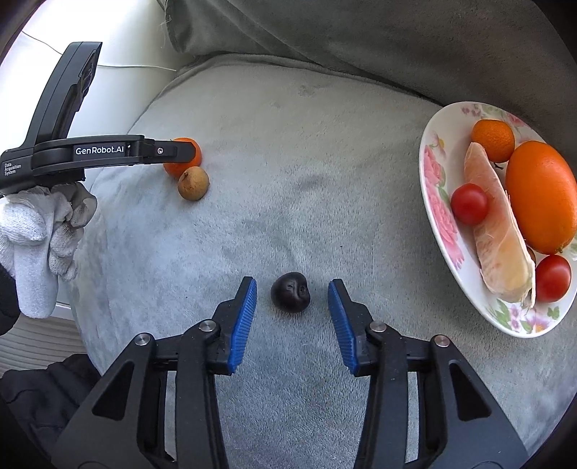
Question: What's the minimum gripper opening that fits around the dark plum, in centimeters? Reply in plain English.
Answer: Approximately 2 cm.

Question: Which one is deeper in the image, the tan fruit or the plate? Reply in plain English.
Answer: The tan fruit is further away.

Question: Tell me how far into the scene the dark plum sits, measured from the camera. Answer in centimeters. Reply in plain English.
Answer: Roughly 12 cm from the viewpoint.

Question: What is the direct line distance between the tan fruit at (194, 183) and the plate at (438, 158), in centimeters? Reply in plain English.
Answer: Around 18 cm.

